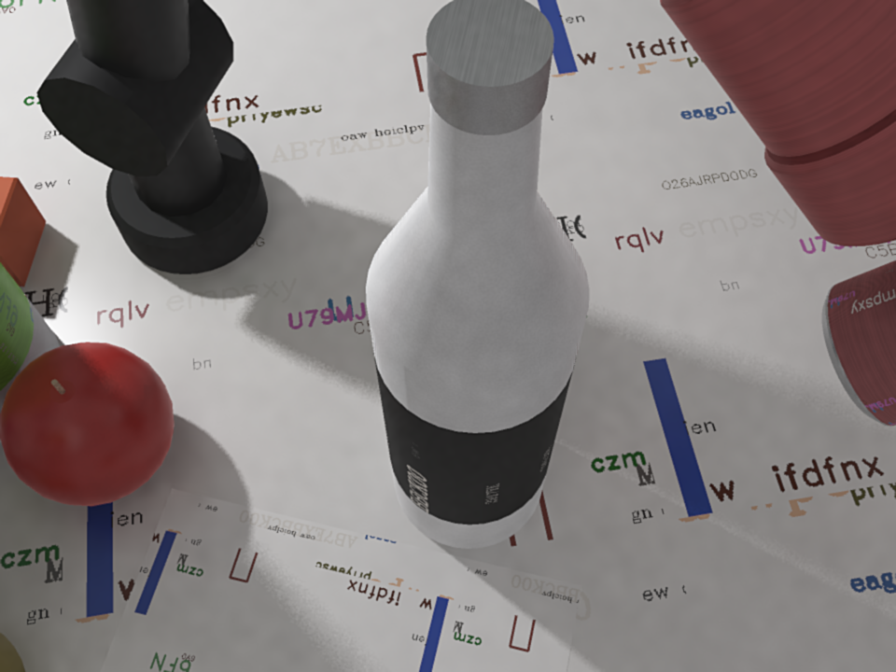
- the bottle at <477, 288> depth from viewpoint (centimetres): 29
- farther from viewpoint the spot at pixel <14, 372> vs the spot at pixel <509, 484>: spot at pixel <14, 372>
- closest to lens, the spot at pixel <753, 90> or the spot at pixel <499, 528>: spot at pixel <753, 90>
